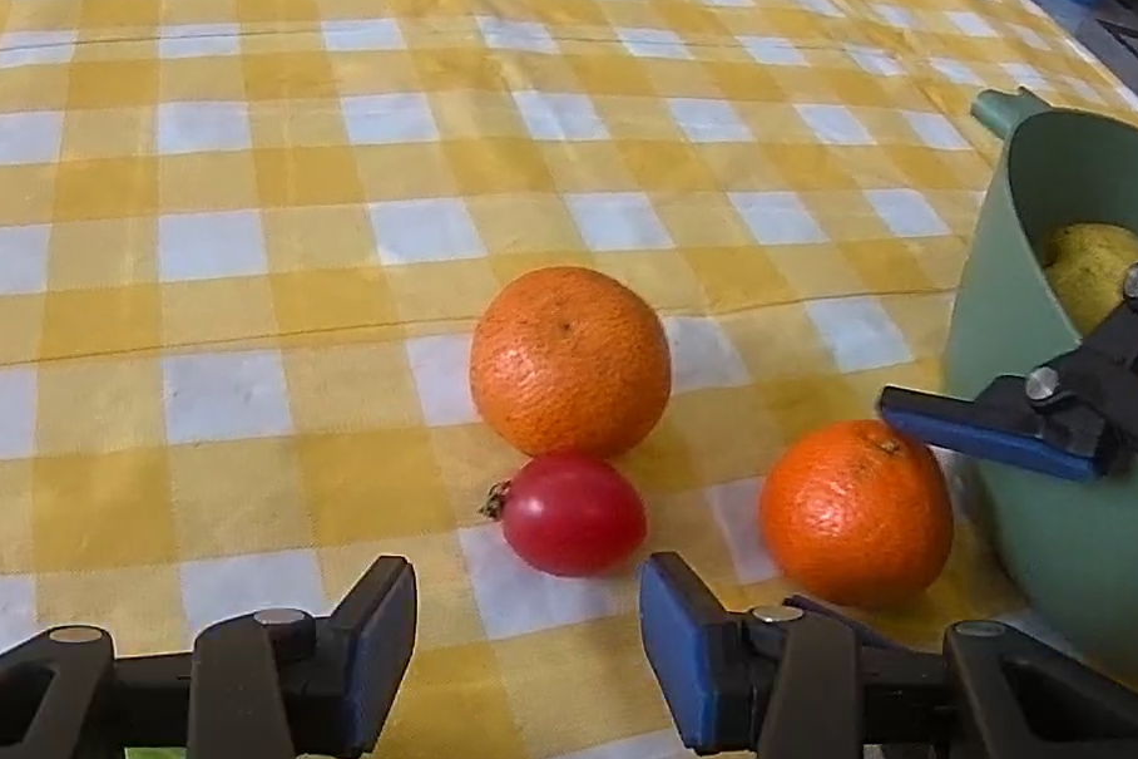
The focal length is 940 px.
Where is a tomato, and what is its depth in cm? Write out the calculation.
Position in the image: (568, 512)
Edge pixels: (527, 464), (616, 571)
Apparent size = sqrt((616 - 527)^2 + (571 - 464)^2) = 139 px
Real size: about 3.0 cm
Depth = focal length * real size / apparent size = 940 * 3.0 / 139 = 20.3 cm
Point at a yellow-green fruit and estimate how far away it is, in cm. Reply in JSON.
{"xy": [1091, 267], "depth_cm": 24.6}
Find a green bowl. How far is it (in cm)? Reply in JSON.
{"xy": [1112, 533], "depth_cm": 17.4}
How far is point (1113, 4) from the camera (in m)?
2.213
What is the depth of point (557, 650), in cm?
19.5
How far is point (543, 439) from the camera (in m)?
0.210
